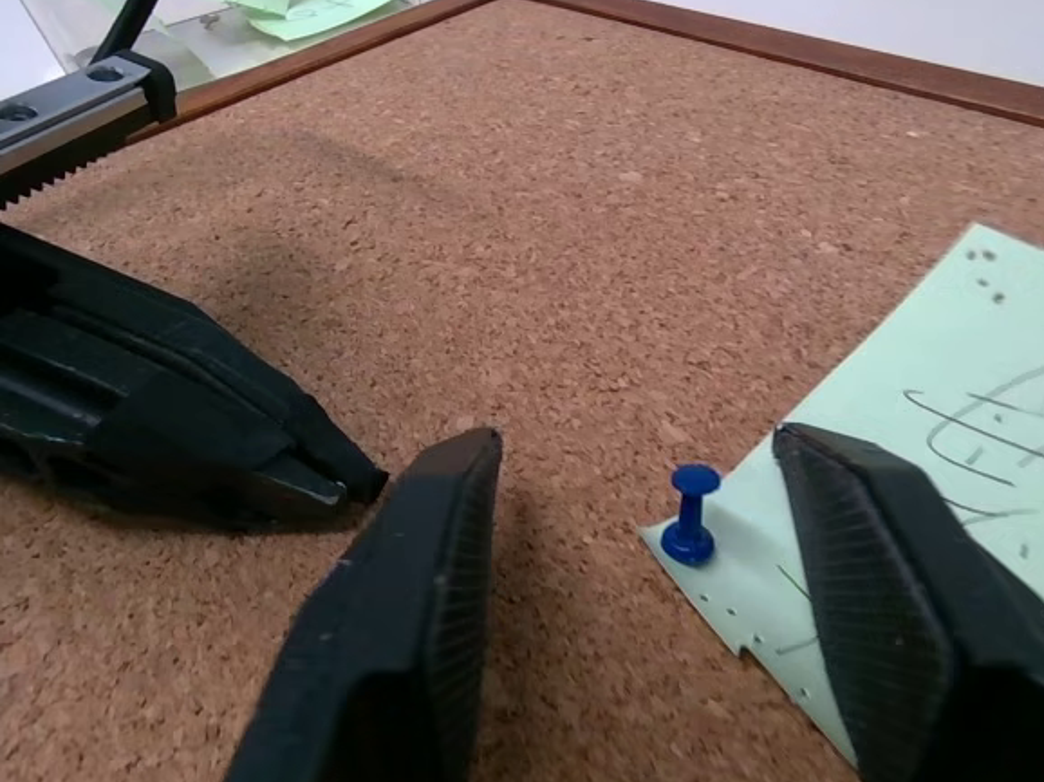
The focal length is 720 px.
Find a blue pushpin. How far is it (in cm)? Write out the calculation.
Pixel: (690, 513)
Opposite edges: (686, 564), (696, 465)
Apparent span = sqrt((696 - 686)^2 + (564 - 465)^2) = 100 px
Actual span: about 1.4 cm
Distance from the camera = focal length * actual span / apparent span = 720 * 1.4 / 100 = 10.1 cm
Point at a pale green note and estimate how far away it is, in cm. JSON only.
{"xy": [985, 423], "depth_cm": 11.3}
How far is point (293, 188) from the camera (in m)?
0.189
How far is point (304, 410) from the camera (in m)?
0.107
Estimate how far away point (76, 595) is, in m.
0.106
